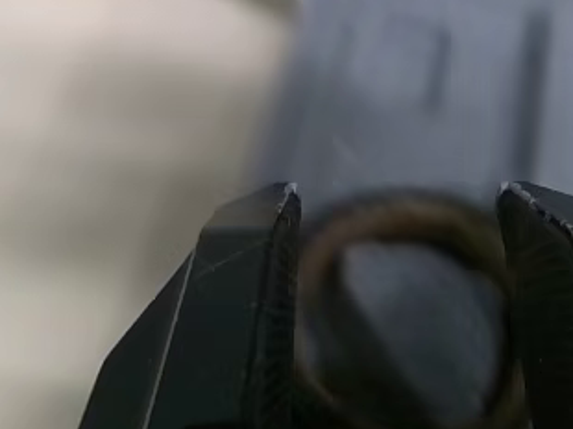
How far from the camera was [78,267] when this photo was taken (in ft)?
0.41

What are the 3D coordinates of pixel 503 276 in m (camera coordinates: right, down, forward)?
(0.033, 0.009, 0.111)

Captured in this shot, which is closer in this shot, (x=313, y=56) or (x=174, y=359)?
(x=174, y=359)

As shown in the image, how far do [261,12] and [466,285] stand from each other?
7.3cm

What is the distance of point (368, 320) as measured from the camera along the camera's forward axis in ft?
0.36

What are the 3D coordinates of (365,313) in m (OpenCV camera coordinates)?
(0.012, 0.015, 0.110)

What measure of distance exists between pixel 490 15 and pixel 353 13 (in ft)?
0.09

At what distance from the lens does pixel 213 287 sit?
0.07 metres

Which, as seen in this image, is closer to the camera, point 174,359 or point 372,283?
point 174,359

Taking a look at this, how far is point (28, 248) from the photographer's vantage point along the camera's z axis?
126 millimetres

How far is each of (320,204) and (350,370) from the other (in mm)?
28

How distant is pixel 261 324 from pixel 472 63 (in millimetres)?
85

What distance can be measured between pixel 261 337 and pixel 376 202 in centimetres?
5.6

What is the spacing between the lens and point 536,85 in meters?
0.13

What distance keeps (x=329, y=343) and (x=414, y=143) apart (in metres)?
0.04

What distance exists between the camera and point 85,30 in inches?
5.86

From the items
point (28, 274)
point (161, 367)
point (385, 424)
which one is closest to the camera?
point (161, 367)

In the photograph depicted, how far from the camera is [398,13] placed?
13.9 centimetres

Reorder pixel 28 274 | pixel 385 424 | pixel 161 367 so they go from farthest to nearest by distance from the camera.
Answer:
pixel 28 274
pixel 385 424
pixel 161 367

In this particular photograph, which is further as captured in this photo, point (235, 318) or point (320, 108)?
point (320, 108)

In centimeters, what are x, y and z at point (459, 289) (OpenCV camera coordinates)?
(2.6, 1.1, 11.1)

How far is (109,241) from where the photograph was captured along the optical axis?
127 millimetres

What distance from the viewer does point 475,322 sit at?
10.9cm
